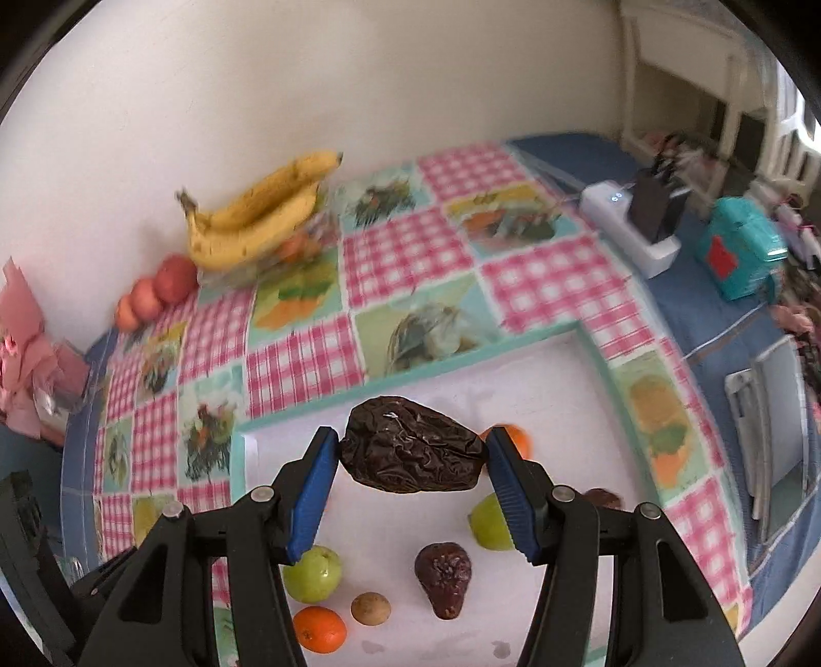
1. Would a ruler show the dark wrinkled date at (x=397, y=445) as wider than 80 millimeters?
No
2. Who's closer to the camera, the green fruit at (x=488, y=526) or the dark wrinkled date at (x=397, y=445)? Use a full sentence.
When the green fruit at (x=488, y=526) and the dark wrinkled date at (x=397, y=445) are compared by distance to the camera, the closer is the dark wrinkled date.
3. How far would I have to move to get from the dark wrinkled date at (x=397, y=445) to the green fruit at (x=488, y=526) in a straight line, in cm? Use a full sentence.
Measured in 3D, the distance from the dark wrinkled date at (x=397, y=445) to the green fruit at (x=488, y=526) is 9.7 centimeters.
